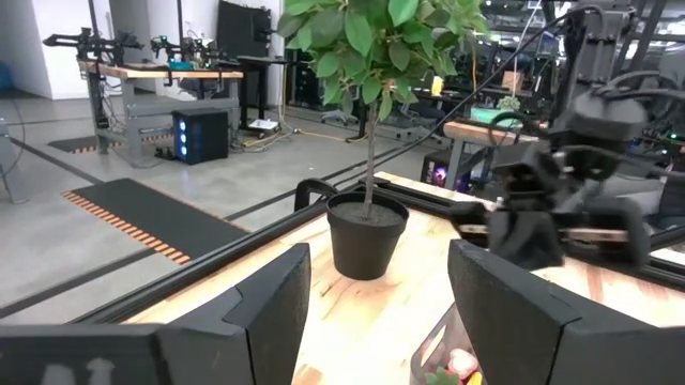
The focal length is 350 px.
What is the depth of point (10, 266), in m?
1.805
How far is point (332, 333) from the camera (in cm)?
41.7
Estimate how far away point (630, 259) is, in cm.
28.9
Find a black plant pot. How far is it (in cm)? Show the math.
Position in the image: (362, 239)
Edges: (331, 236), (399, 236)
Size in the image = 399 - 331 = 68 px
True size: about 10.0 cm
Distance = focal length * true size / size in the image = 350 * 10.0 / 68 = 51.5 cm
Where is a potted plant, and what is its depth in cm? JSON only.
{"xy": [375, 42], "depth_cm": 35.9}
